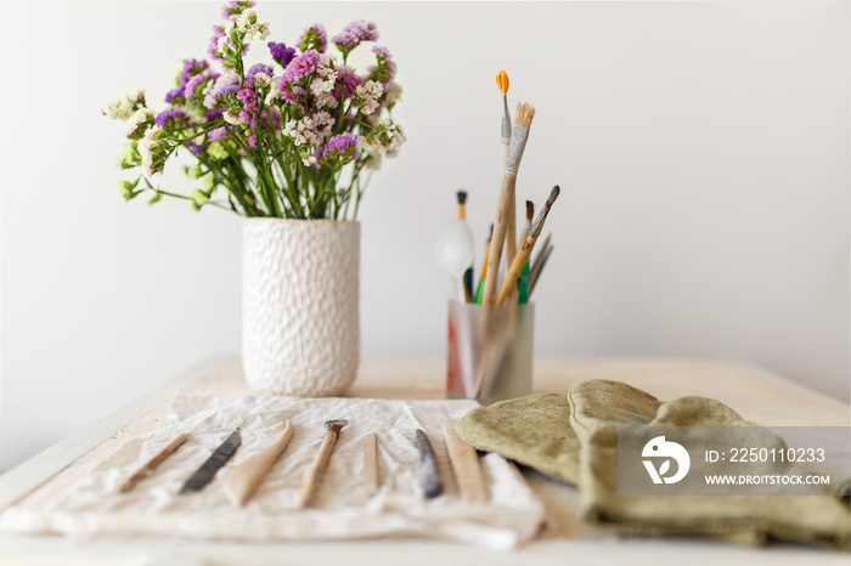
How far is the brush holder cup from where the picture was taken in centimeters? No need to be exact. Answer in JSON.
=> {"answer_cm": 85}
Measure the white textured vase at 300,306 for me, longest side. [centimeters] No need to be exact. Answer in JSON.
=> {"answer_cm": 15}
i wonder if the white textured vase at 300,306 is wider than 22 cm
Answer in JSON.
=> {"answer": false}
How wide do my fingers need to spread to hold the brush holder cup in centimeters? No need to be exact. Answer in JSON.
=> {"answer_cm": 7}
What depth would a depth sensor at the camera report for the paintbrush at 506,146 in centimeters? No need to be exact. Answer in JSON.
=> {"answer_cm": 83}
